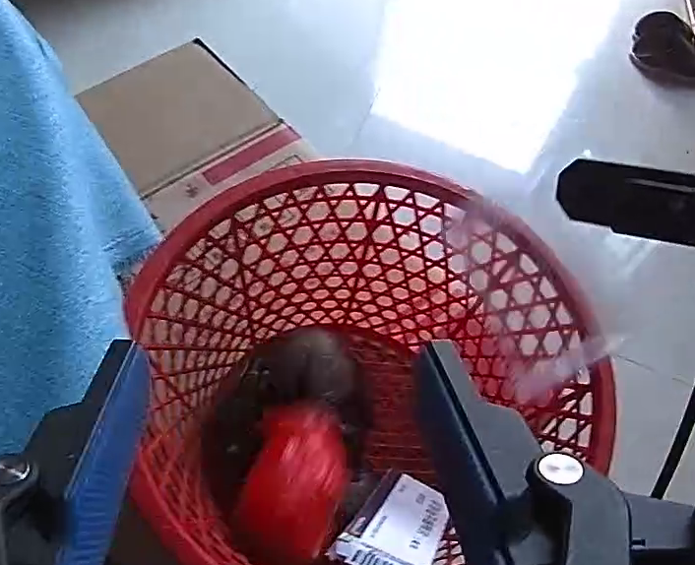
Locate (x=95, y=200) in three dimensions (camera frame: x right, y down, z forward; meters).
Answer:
(-0.122, -0.038, 0.274)

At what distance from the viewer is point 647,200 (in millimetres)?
158

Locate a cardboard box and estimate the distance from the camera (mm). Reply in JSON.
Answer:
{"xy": [201, 124], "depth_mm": 493}

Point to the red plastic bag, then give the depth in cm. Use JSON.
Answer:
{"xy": [288, 478], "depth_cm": 29.1}

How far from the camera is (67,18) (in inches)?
45.34

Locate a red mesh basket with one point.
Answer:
(563, 311)

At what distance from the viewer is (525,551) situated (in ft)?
0.237

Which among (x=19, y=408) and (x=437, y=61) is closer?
(x=19, y=408)

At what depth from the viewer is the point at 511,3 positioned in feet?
4.615

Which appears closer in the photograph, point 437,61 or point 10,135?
point 10,135

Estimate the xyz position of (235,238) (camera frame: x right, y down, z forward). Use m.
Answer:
(-0.060, -0.023, 0.320)

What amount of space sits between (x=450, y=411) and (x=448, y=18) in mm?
1402

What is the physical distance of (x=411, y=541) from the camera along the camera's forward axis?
0.288 m

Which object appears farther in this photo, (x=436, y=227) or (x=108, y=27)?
(x=108, y=27)

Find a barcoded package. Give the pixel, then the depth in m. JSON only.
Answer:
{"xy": [393, 527], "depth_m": 0.298}

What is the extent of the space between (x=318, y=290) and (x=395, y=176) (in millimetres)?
103

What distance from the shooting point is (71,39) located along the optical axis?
1124 millimetres

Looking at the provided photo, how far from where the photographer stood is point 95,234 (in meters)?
0.240

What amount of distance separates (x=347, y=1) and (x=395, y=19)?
0.122 meters

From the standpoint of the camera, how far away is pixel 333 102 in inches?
44.46

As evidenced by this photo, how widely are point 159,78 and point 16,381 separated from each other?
0.385 metres
